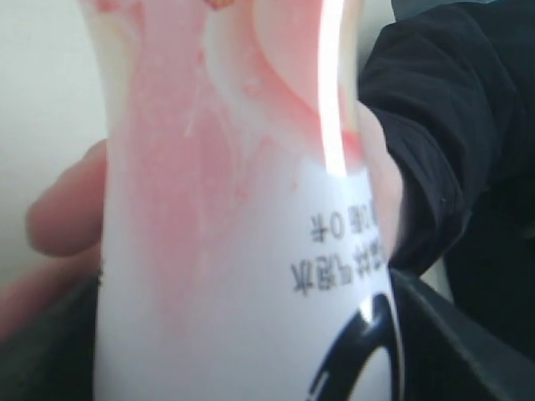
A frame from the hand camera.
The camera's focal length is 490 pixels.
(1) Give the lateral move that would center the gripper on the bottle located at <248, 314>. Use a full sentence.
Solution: The sideways correction needed to align the end effector with the bottle located at <248, 314> is 3 mm left.
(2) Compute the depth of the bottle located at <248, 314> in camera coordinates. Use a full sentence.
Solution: The camera sees the bottle located at <248, 314> at a depth of 69 mm.
